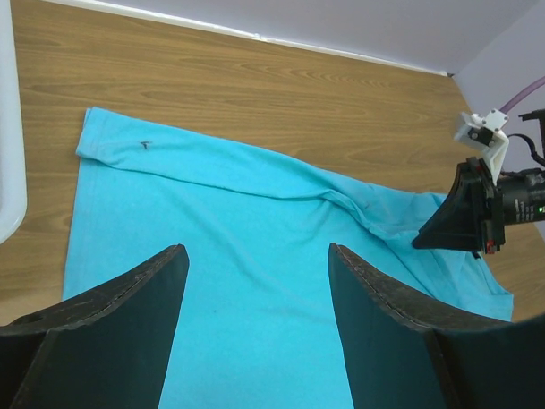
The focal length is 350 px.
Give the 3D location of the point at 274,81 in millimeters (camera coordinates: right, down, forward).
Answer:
(3, -198, 571)

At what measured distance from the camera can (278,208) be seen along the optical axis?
45.8 centimetres

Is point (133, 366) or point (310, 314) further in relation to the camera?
point (310, 314)

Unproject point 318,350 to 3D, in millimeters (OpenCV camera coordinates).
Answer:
(52, 166, 393)

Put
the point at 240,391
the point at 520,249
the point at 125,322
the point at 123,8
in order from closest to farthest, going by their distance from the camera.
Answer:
1. the point at 125,322
2. the point at 240,391
3. the point at 123,8
4. the point at 520,249

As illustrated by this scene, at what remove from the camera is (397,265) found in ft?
1.65

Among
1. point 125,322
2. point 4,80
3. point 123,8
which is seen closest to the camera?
point 125,322

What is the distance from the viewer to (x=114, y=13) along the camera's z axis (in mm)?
490

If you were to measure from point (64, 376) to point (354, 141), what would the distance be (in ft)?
1.88

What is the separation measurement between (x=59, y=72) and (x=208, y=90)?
0.600 ft

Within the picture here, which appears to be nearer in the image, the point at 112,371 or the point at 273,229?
the point at 112,371

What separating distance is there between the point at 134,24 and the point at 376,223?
0.45 metres

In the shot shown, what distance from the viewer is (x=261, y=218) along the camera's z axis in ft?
1.44

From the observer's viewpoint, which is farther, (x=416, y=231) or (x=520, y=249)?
(x=520, y=249)

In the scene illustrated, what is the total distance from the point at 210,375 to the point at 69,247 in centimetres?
18.4

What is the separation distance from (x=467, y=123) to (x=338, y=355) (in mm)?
291

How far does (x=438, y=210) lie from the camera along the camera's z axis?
0.44 m

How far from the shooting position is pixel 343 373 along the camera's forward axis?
39.3 cm

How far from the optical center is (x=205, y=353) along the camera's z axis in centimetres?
34.1

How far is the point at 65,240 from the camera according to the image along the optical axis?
1.096 ft

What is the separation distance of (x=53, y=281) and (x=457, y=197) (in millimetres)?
431

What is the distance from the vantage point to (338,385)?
0.38 metres

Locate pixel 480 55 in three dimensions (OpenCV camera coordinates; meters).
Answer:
(0.498, -0.356, 0.842)
